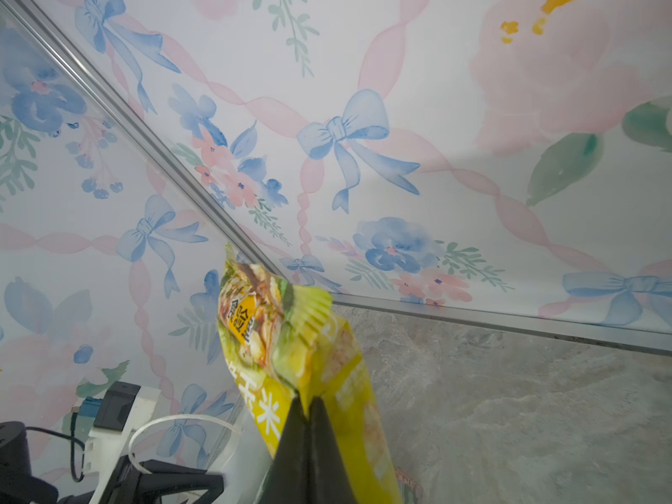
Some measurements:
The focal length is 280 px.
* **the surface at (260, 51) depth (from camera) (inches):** 13.6
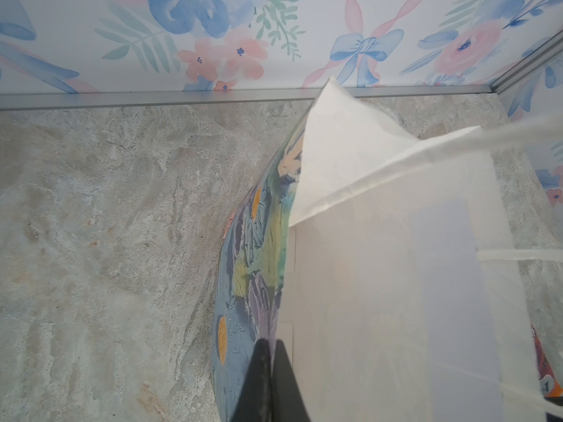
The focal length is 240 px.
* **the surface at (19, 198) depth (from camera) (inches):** 11.5
